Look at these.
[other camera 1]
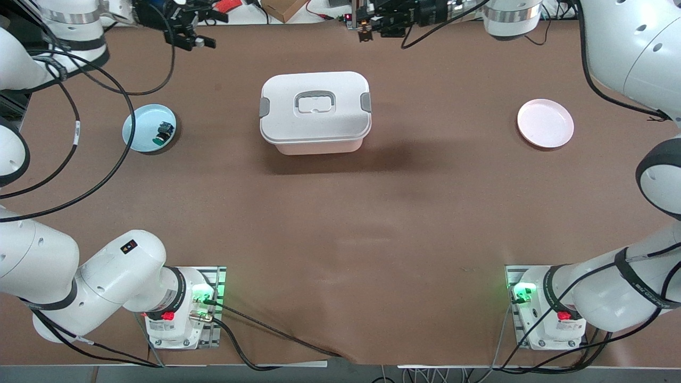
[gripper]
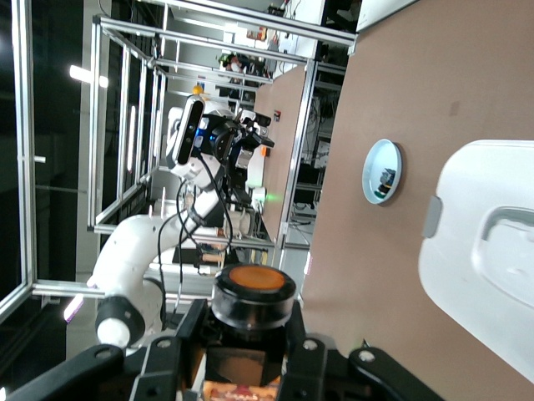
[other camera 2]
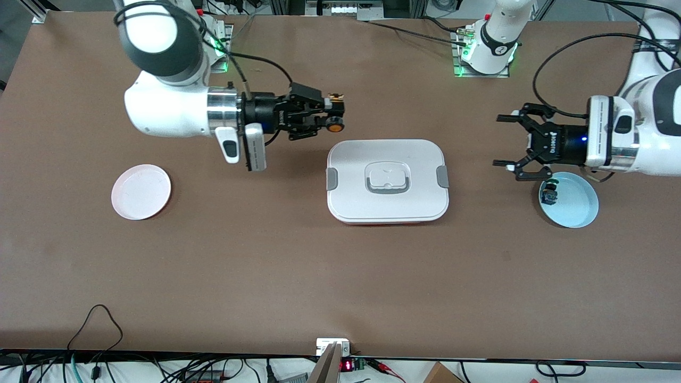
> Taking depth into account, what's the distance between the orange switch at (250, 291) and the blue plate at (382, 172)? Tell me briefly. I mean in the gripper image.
Close to 86.3cm.
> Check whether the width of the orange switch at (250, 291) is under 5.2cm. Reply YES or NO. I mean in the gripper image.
YES.
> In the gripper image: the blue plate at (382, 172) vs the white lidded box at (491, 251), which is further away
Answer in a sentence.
The blue plate is further.
